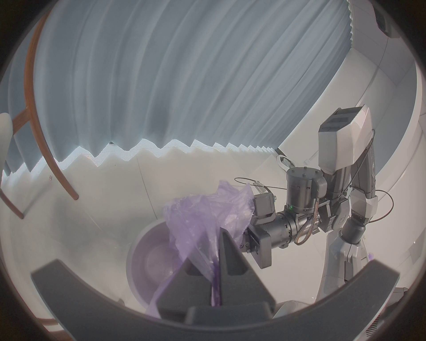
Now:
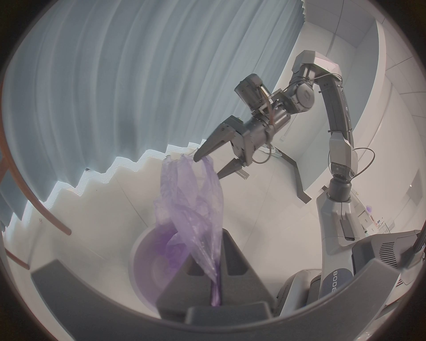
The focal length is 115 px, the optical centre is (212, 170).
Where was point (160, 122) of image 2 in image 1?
[193, 116]
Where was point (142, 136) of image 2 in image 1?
[173, 125]
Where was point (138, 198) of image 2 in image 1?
[153, 183]
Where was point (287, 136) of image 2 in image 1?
[312, 161]
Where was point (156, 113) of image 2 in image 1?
[191, 106]
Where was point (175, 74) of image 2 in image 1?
[219, 73]
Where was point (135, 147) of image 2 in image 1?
[163, 134]
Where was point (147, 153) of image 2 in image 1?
[172, 142]
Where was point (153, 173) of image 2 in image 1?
[174, 164]
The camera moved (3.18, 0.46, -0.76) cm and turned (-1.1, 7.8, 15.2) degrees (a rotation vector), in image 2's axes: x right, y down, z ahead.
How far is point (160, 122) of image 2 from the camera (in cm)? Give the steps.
Match in image 1: (193, 116)
Lens distortion: too large to triangulate
Estimated depth ≈ 66.3 cm
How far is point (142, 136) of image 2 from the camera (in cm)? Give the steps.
Match in image 1: (173, 125)
Lens distortion: too large to triangulate
Estimated depth ≈ 59.6 cm
